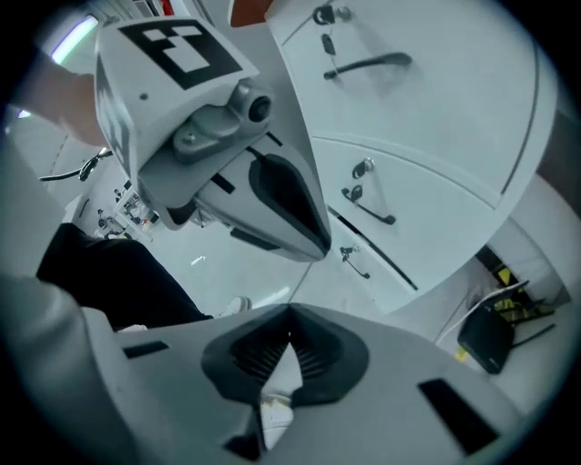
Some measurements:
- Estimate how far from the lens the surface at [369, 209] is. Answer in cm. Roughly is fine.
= 21
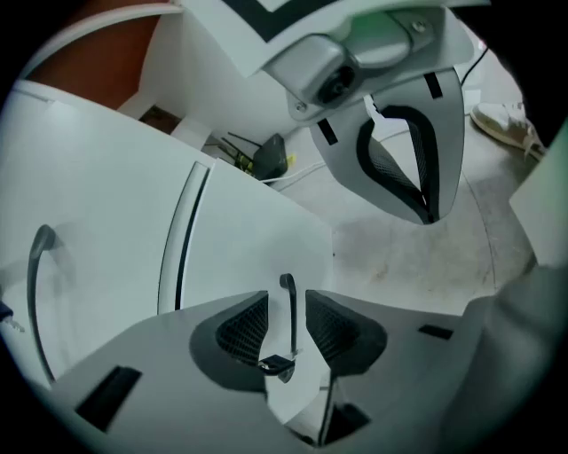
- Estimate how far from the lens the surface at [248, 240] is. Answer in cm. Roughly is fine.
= 11
